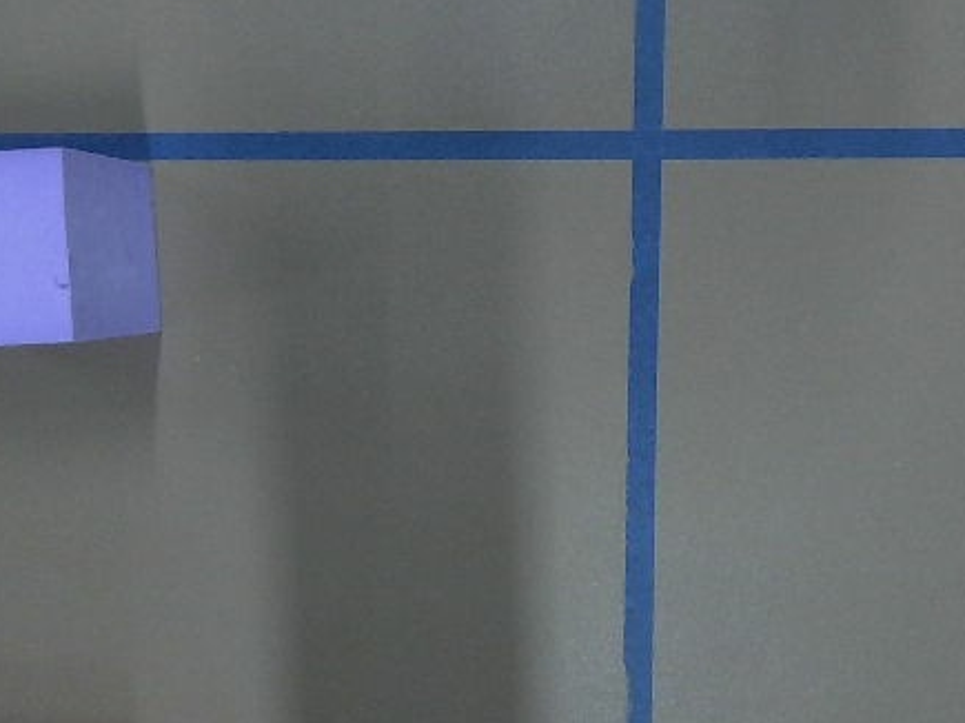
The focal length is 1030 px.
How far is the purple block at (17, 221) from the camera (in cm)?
31.7
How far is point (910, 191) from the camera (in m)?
0.344
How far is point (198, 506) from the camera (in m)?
0.372
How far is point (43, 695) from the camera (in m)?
0.380
